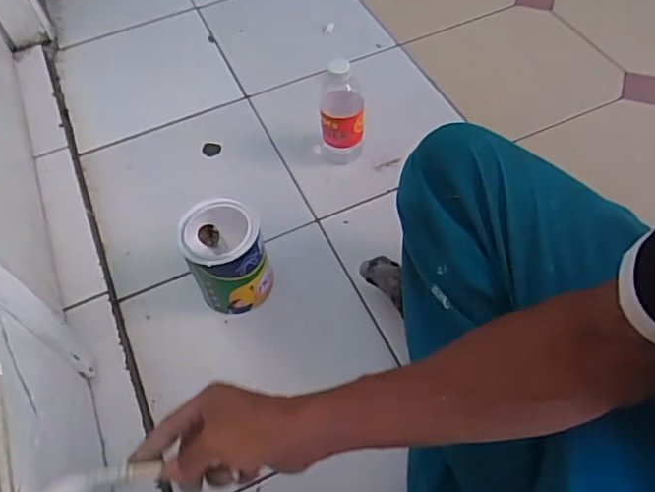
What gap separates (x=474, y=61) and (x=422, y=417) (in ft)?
2.691

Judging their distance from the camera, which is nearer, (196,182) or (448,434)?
(448,434)

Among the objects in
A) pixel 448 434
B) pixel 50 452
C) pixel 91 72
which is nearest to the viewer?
pixel 448 434

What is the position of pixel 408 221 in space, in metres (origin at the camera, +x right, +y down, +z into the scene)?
(0.087, -0.026, 0.624)

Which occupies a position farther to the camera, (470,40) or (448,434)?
(470,40)

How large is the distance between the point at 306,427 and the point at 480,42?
899mm

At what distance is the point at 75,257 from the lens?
0.799 meters

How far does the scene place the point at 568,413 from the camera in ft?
1.428

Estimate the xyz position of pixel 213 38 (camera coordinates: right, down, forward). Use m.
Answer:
(-0.220, -0.401, 1.119)

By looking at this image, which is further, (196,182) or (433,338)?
(196,182)

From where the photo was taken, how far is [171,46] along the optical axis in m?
1.104

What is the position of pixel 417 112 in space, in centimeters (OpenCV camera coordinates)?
(16.3, -24.1, 104.6)

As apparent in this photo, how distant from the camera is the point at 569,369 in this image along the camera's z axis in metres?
0.423

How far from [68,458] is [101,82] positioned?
718 millimetres

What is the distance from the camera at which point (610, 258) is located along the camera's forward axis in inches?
21.69

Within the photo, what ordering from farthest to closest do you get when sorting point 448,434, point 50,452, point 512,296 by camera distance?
1. point 50,452
2. point 512,296
3. point 448,434

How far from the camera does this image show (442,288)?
605 millimetres

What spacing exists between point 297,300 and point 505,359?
0.395 meters

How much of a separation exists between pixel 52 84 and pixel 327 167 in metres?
0.555

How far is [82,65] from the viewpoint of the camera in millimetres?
1089

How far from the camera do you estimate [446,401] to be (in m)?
0.437

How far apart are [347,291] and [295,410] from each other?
1.189ft

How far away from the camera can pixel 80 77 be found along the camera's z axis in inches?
42.39
